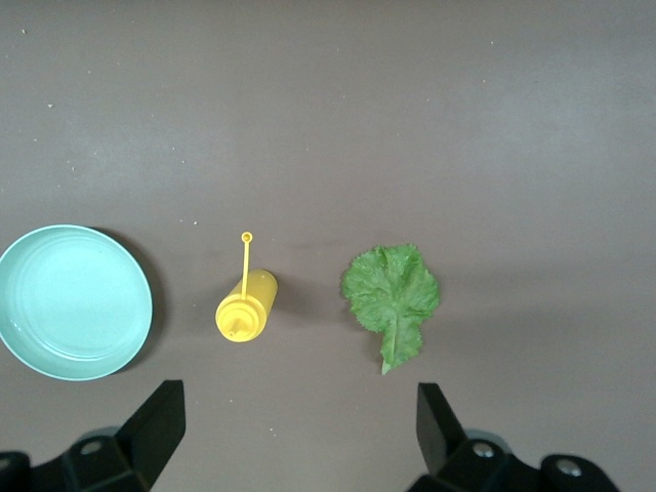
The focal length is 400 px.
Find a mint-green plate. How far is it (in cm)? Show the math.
Location: (76, 301)
Endpoints: (76, 226), (76, 379)
Apparent span = 379 − 226 = 153 px
Physical span ≈ 19.5 cm
Distance from the camera = focal length × physical span ÷ apparent span = 400 × 19.5 ÷ 153 = 51.0 cm
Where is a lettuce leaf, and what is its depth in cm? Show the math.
Location: (391, 287)
Endpoints: (370, 250), (419, 347)
Apparent span = √((419 − 370)² + (347 − 250)²) = 109 px
Physical span ≈ 14.2 cm
Distance from the camera = focal length × physical span ÷ apparent span = 400 × 14.2 ÷ 109 = 52.1 cm
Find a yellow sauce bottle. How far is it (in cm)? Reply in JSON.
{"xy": [242, 313], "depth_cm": 35.8}
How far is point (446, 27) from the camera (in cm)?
47.2
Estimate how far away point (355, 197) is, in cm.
49.7
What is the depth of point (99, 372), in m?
0.499
